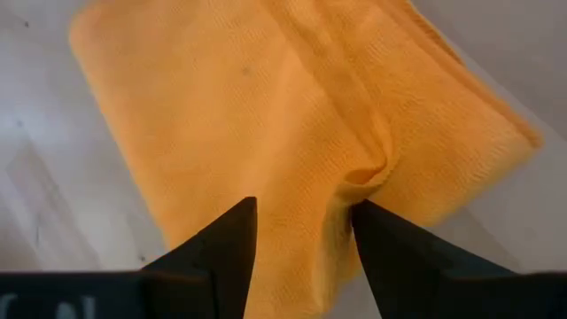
In the picture from the camera on the wrist, what's the up/down difference between the orange towel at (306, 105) and the gripper's direction line, in cm? Number only. Positive means up.
3.2
How far from the camera would you say the orange towel is, in cm? Number only.
13.4
